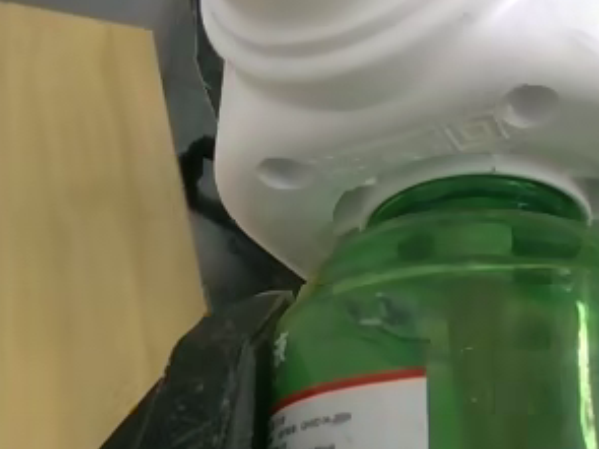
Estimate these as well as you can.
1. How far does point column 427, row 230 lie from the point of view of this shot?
Depth: 7.2 centimetres.
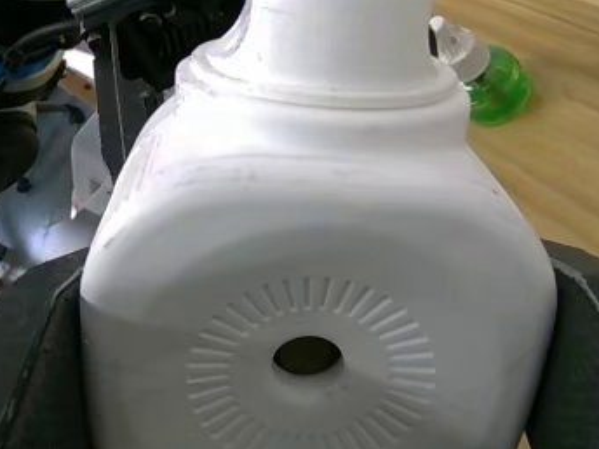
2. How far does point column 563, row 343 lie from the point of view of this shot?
Depth: 8.4 centimetres.
